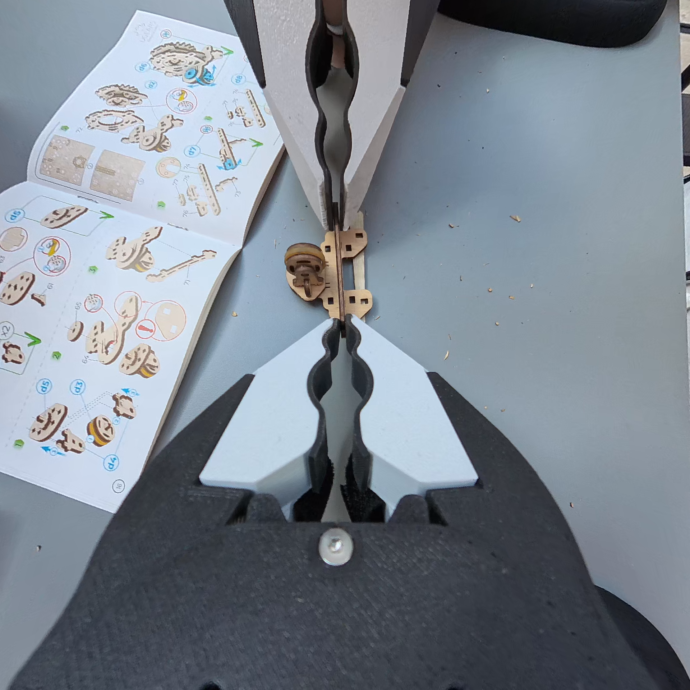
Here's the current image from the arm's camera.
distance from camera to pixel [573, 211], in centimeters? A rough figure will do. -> 19 cm
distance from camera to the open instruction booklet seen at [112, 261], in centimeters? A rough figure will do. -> 16 cm
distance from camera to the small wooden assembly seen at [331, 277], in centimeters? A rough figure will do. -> 17 cm
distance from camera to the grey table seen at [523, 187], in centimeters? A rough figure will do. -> 19 cm
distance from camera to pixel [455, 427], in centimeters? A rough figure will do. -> 8 cm
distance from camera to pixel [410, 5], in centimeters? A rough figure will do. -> 11 cm
